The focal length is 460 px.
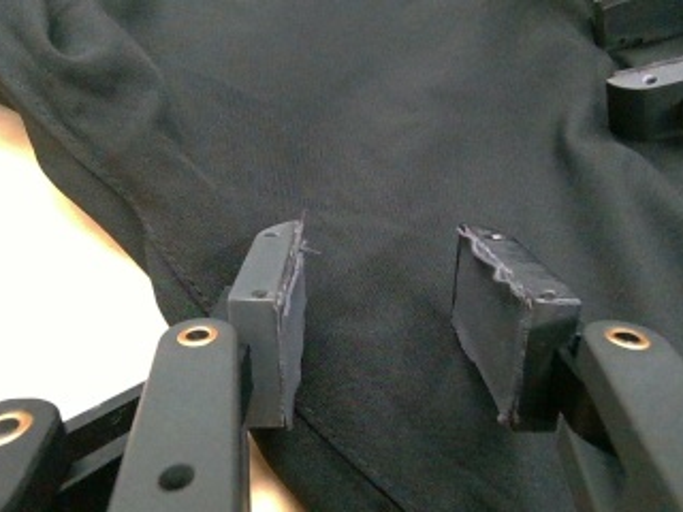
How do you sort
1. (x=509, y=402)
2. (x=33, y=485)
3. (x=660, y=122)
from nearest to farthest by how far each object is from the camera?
1. (x=33, y=485)
2. (x=509, y=402)
3. (x=660, y=122)

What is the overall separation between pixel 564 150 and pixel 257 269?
0.438 ft

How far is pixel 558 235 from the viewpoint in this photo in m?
0.147

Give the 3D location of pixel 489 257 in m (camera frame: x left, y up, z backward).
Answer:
(-0.028, 0.000, -0.089)

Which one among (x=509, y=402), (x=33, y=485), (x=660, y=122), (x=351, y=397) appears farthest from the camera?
(x=660, y=122)

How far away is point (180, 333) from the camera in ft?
0.232

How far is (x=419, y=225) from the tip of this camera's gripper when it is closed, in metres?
0.037

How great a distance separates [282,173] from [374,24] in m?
0.080

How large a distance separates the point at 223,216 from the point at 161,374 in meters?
0.082

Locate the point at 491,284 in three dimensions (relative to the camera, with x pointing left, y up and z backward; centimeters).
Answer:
(-2.8, -0.5, -8.7)

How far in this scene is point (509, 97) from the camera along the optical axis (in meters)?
0.179

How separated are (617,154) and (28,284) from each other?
18.9cm

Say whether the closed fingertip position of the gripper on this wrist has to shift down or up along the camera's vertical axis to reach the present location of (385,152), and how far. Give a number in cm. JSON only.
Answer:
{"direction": "up", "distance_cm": 3.8}

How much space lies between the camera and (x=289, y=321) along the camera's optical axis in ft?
0.266

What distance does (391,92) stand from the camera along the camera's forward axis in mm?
172

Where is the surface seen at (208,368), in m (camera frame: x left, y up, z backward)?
(0.018, -0.015, -0.063)

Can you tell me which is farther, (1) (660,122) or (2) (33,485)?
(1) (660,122)

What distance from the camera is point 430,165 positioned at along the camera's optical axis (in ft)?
0.524

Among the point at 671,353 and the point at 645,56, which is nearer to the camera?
the point at 671,353

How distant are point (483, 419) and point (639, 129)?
0.376 feet

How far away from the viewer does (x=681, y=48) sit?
0.565 feet

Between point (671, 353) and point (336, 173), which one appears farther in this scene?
point (336, 173)

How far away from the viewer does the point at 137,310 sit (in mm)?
120

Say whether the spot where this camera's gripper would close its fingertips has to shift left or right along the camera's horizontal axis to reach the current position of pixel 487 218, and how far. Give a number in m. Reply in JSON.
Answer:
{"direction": "right", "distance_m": 0.038}

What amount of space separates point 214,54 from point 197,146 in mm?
41

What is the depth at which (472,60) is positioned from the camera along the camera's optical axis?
18.6 centimetres

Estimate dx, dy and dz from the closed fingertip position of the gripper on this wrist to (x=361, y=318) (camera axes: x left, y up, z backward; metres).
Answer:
(0.003, -0.014, -0.008)
